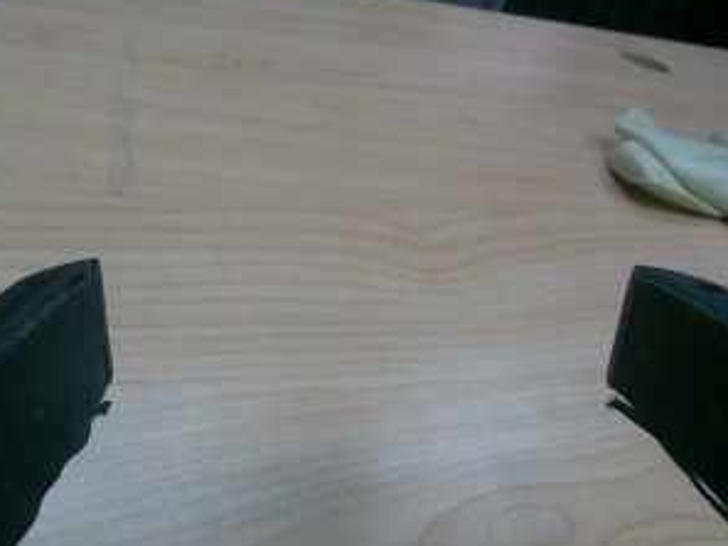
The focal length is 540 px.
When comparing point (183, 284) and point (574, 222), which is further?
point (574, 222)

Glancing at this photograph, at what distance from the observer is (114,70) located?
26.8 cm

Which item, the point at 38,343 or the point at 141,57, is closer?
the point at 38,343

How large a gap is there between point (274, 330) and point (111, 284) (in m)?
0.054

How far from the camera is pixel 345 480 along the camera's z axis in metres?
0.138

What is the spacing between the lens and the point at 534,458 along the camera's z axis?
0.160m

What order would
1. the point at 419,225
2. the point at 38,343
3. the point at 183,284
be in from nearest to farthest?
the point at 38,343 < the point at 183,284 < the point at 419,225

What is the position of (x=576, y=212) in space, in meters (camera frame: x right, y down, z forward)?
(0.105, -0.030, 0.276)

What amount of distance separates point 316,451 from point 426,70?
0.313m

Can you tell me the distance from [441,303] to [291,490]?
92mm

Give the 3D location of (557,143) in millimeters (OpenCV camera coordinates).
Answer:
(116, -79, 337)

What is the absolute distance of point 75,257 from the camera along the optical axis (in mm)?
167

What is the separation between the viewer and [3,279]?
154 mm

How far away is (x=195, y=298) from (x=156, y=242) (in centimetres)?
3.0

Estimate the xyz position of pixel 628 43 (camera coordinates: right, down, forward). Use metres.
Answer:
(0.281, -0.247, 0.597)

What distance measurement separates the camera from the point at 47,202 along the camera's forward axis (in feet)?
0.601

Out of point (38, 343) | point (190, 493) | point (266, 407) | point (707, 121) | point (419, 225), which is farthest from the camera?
point (707, 121)

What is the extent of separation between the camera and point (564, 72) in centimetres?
45.7

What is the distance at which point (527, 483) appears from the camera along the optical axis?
0.153 metres

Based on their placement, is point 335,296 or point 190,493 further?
point 335,296

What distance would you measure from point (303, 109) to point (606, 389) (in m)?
0.198

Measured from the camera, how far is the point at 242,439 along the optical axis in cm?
13.8

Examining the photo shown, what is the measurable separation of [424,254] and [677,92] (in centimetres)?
39.6
